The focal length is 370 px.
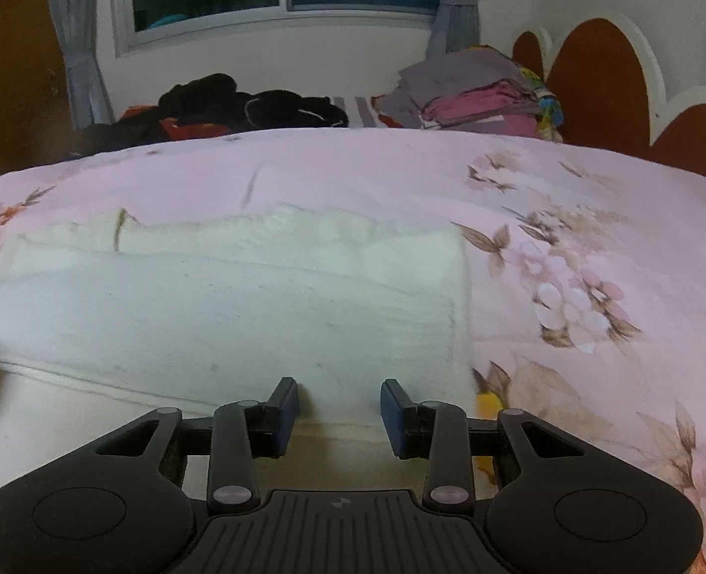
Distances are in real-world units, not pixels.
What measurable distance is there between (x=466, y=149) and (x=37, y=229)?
19.68 inches

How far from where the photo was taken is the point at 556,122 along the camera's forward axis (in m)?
1.18

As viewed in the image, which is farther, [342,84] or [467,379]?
[342,84]

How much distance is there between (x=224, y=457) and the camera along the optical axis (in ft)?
0.22

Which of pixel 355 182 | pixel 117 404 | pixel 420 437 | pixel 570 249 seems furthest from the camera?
pixel 355 182

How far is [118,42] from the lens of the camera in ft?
4.50

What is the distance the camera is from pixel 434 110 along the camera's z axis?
119.7 cm

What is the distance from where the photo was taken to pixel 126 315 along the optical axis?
203mm

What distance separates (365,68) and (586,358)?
74.43 inches

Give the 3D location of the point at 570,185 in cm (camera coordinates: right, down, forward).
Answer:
(25.7, -12.1, 37.2)

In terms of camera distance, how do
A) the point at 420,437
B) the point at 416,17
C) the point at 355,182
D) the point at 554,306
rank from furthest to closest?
1. the point at 416,17
2. the point at 355,182
3. the point at 554,306
4. the point at 420,437

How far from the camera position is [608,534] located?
38 millimetres

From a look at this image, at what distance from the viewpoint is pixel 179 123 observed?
3.692ft

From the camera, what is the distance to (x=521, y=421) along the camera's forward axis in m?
0.08

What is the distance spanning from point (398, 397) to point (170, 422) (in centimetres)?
7.0

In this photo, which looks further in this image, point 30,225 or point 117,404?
point 30,225

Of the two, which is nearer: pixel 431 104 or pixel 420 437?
pixel 420 437

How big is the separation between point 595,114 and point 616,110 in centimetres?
11.6

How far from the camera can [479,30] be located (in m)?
1.49

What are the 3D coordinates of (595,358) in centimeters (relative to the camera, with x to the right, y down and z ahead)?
(15.7, 4.4, 19.8)

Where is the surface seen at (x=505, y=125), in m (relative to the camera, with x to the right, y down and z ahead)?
(0.539, -0.568, 1.132)

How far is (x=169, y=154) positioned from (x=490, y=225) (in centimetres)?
38.2

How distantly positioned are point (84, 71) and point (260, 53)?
3.220 ft
